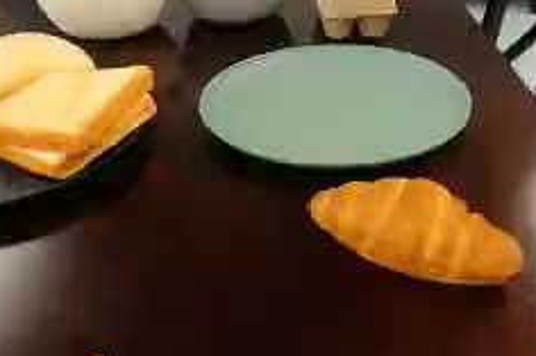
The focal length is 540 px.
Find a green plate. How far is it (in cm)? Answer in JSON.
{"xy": [319, 105], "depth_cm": 52.3}
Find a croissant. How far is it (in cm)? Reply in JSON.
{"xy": [409, 227], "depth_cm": 32.8}
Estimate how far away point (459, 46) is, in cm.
65.2
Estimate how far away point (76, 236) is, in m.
0.381
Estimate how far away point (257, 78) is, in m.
0.559
